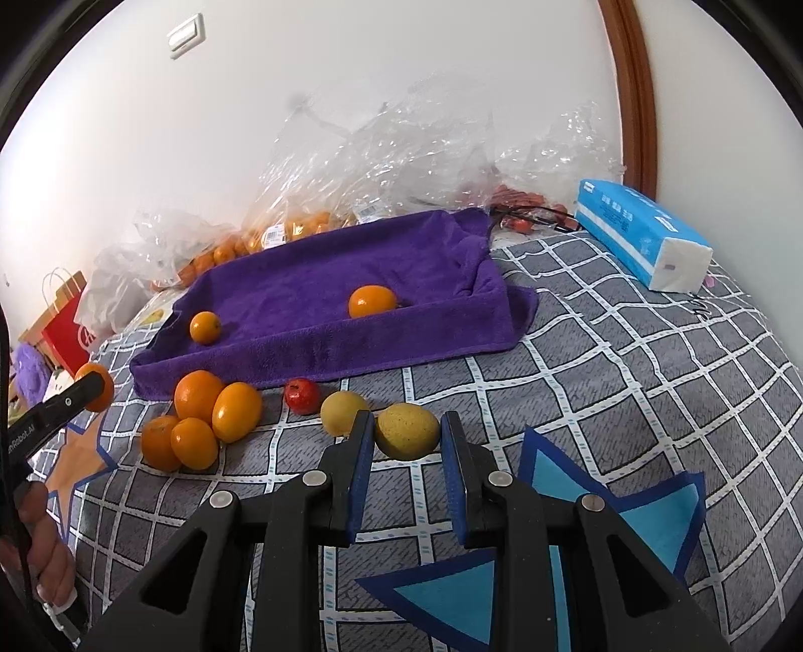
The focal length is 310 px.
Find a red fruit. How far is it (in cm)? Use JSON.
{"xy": [302, 395], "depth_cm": 18.0}
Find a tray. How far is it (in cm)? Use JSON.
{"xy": [326, 346], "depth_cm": 19.5}
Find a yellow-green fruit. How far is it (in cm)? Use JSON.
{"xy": [408, 432], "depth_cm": 10.9}
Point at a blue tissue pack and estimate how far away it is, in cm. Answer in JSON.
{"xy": [643, 233], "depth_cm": 20.1}
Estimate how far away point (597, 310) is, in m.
0.20
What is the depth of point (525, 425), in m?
0.15
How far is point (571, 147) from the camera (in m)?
0.34
